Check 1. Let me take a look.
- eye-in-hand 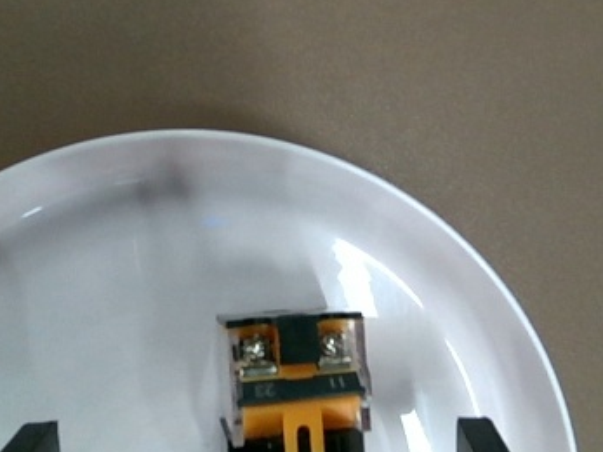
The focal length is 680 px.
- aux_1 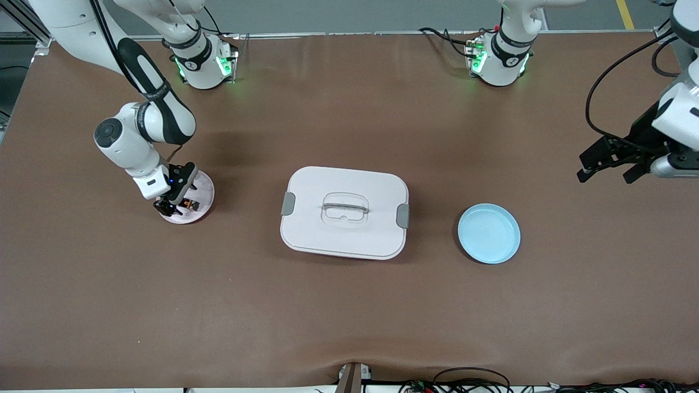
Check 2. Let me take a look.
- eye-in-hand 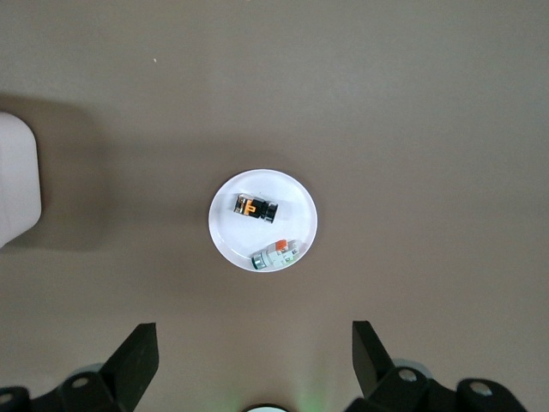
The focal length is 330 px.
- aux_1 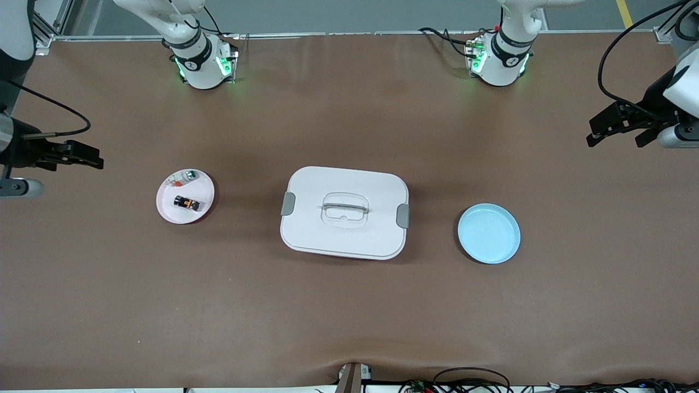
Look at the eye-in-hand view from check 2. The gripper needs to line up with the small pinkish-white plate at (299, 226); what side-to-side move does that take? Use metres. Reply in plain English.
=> 0.055m to the right, approximately.
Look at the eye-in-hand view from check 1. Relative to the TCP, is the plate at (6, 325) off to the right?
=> nope
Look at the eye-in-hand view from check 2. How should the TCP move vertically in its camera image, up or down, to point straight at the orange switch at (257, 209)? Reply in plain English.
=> Up.
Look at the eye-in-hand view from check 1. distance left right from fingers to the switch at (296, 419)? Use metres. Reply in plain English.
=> 0.009m to the right, roughly.
